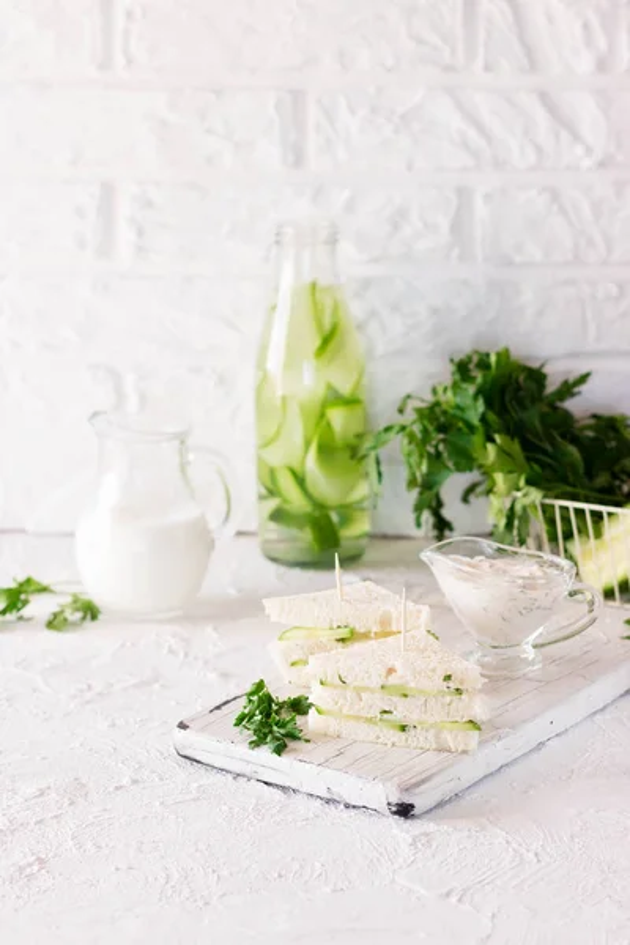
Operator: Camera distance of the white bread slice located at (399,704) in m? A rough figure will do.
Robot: 1.3 m
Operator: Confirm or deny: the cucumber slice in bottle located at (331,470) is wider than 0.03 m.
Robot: yes
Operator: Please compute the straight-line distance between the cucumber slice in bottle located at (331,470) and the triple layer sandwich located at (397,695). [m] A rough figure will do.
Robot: 0.5 m
